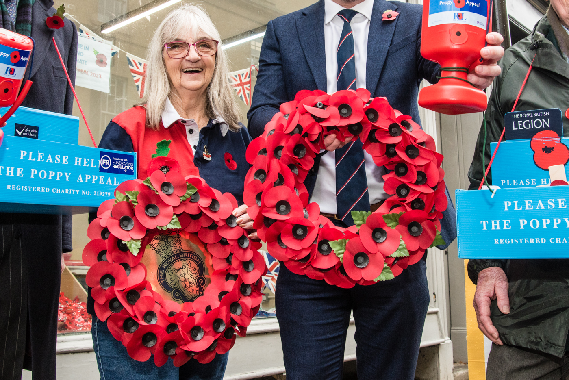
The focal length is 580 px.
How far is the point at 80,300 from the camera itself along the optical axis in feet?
11.8

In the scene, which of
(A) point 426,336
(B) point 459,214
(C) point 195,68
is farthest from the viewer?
(A) point 426,336

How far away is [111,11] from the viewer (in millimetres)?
4139

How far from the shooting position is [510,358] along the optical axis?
186 cm

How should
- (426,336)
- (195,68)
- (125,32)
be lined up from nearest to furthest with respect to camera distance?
(195,68)
(125,32)
(426,336)

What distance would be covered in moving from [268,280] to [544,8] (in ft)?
24.9

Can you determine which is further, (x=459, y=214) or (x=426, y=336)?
(x=426, y=336)

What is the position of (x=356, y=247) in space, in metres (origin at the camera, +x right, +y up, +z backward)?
(0.21, -0.17, -1.68)

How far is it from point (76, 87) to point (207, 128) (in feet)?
6.31

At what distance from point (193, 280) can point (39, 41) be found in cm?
96

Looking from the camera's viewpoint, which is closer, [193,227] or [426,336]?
[193,227]

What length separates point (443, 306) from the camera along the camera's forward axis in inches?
221

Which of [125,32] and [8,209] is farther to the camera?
[125,32]

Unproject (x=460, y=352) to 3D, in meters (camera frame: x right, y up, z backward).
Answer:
(1.94, -1.78, -6.41)

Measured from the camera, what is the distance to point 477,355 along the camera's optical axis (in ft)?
12.9

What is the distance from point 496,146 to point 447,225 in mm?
343

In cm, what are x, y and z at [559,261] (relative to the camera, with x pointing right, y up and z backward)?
(88, -23, -182)

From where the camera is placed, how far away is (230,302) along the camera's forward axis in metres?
1.87

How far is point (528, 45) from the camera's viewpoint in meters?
1.97

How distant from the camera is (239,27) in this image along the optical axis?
5.00 metres

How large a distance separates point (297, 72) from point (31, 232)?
103cm

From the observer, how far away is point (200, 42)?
7.42ft

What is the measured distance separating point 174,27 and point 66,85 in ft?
1.55
